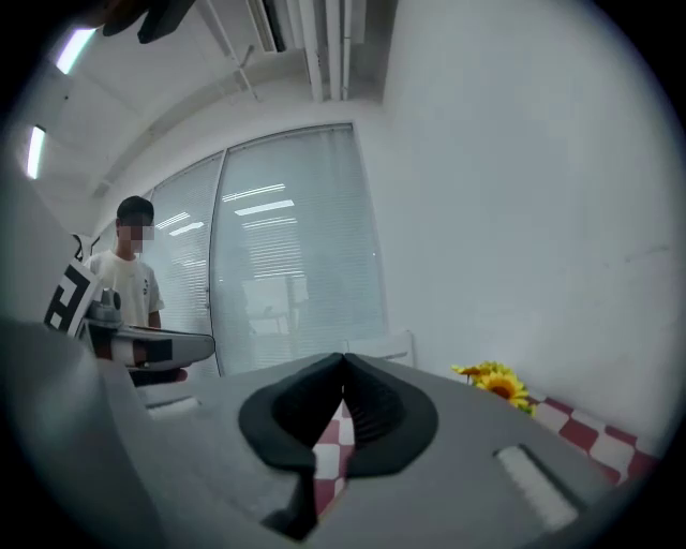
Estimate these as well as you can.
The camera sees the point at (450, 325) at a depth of 620 mm.
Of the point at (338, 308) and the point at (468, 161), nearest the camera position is the point at (468, 161).
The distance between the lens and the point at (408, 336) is 788 mm.
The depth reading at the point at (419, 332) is 805 mm.
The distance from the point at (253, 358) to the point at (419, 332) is 971 mm.
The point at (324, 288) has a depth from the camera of 877 mm.
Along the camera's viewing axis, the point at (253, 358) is 833 mm out.
